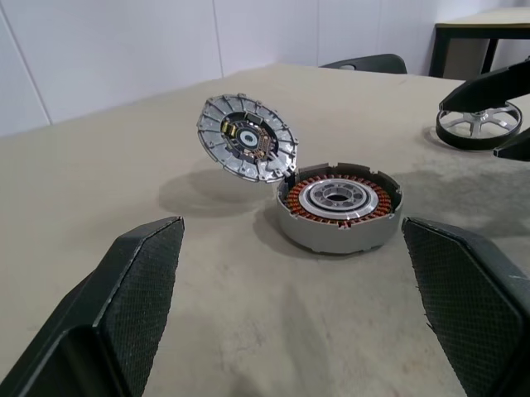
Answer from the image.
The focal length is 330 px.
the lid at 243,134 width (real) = 8.6cm.
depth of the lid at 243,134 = 27.5cm.
